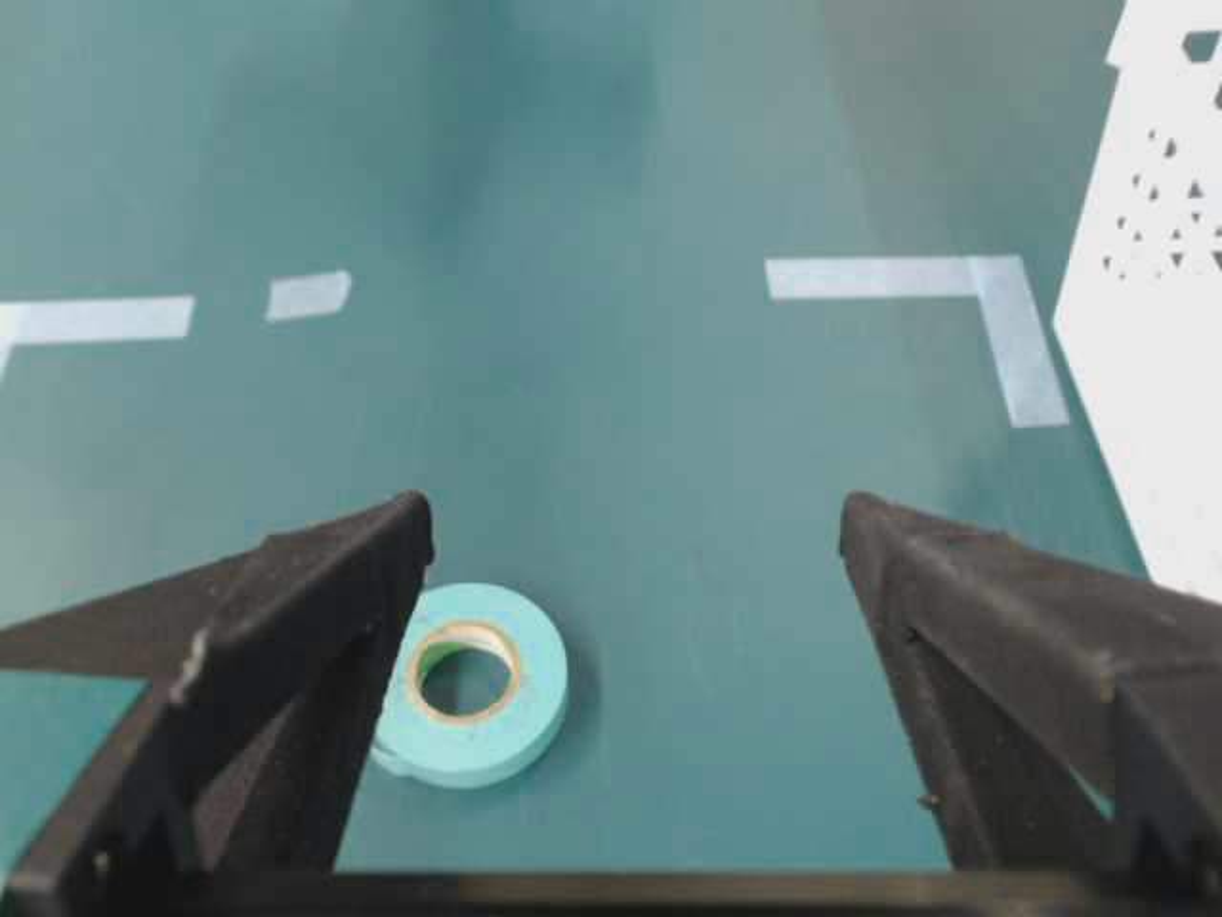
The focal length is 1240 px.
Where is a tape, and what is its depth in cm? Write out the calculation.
Pixel: (478, 749)
Edges: (451, 786), (507, 591)
Apparent size = sqrt((507 - 451)**2 + (786 - 591)**2) = 203 px
True size ~ 5.3 cm
Depth = focal length * true size / apparent size = 1240 * 5.3 / 203 = 32.4 cm
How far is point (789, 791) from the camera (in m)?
0.314
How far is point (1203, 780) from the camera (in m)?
0.077
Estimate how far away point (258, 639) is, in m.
0.101
